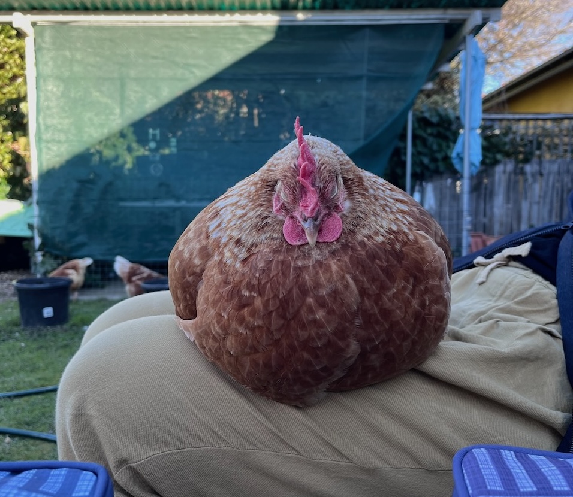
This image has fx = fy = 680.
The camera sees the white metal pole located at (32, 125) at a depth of 485 cm.
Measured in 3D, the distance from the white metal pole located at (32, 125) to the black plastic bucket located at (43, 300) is 144 cm.
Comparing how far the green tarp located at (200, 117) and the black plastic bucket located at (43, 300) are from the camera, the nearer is the black plastic bucket.
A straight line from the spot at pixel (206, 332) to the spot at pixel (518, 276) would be 129 cm long.
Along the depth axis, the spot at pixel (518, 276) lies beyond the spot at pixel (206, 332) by 43 cm.
